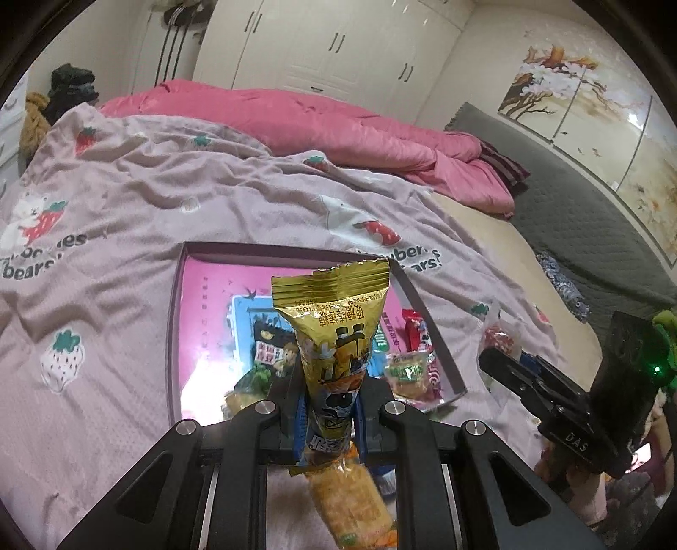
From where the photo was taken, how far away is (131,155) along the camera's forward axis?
321 millimetres

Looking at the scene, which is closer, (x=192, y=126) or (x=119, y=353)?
(x=119, y=353)

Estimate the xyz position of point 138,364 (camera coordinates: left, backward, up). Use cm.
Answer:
(17.3, -17.8, -6.6)

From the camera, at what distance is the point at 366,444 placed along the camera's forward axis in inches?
2.63

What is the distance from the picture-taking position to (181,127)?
1.321 ft

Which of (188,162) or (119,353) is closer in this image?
(119,353)

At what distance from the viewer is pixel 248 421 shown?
72 mm

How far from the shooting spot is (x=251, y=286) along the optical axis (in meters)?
0.291

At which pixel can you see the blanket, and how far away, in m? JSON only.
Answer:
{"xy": [127, 262], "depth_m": 0.227}

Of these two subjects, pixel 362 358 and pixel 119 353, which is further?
pixel 119 353

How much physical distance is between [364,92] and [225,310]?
2758mm

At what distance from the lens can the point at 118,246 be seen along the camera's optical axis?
23.2 centimetres

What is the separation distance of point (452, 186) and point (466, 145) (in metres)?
0.620

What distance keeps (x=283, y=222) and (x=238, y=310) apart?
186 mm

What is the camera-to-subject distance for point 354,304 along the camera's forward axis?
0.081 meters

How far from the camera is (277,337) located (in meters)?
0.232

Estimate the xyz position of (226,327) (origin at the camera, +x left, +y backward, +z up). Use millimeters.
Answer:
(107, -244, -38)

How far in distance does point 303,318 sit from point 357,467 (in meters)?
0.156
